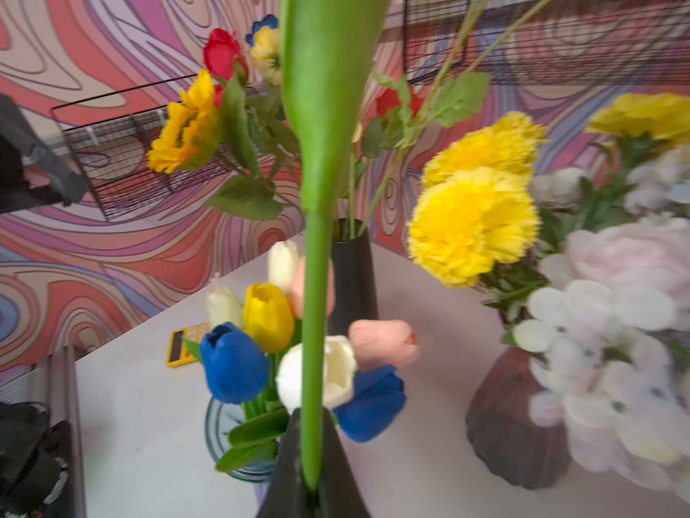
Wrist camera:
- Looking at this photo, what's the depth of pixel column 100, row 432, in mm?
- It's roughly 431 millimeters from the lens.
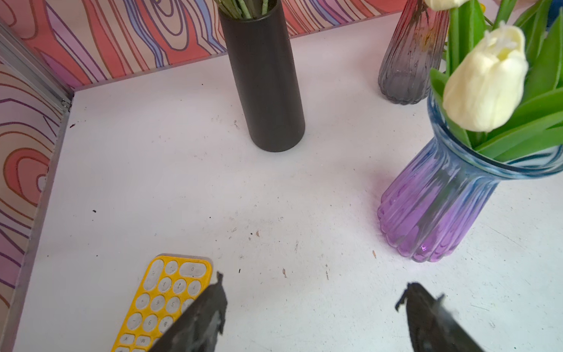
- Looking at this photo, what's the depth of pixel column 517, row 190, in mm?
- It's roughly 344 millimeters from the lens.
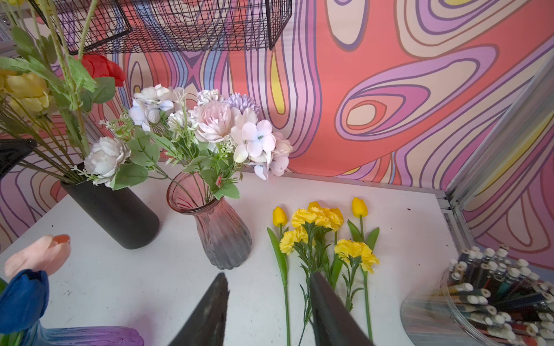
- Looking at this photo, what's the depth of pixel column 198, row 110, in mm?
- It's roughly 257 millimeters from the lens.
